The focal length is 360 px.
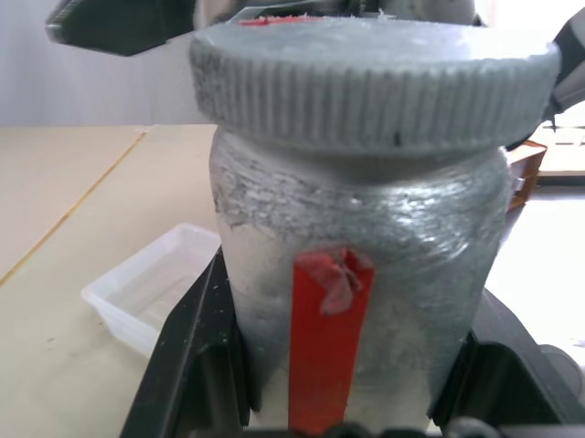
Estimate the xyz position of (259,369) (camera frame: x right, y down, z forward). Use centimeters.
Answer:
(-0.6, 2.7, 6.4)

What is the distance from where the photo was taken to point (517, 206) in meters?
0.463

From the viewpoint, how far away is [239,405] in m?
0.066

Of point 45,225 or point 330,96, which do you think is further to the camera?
point 45,225

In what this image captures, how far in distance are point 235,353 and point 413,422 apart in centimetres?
3.7

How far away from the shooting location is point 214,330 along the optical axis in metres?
0.061

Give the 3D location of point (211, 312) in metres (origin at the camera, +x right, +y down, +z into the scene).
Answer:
(-0.015, 0.017, 0.064)

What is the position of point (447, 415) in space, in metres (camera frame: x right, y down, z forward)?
(0.029, 0.037, 0.067)

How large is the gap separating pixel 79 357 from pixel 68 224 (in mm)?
192

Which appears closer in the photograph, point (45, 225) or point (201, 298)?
point (201, 298)

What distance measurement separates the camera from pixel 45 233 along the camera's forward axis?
362 millimetres

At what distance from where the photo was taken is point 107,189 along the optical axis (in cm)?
44.0

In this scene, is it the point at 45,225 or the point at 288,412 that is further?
the point at 45,225

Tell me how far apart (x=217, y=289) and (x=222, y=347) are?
13mm

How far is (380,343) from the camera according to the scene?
0.057 metres

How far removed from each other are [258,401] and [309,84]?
58 millimetres

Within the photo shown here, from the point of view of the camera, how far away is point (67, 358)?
0.771ft

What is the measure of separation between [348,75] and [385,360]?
0.144ft

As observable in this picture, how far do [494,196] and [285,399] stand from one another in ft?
0.164

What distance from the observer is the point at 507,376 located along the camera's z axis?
5.9 cm

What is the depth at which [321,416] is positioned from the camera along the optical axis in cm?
6.4
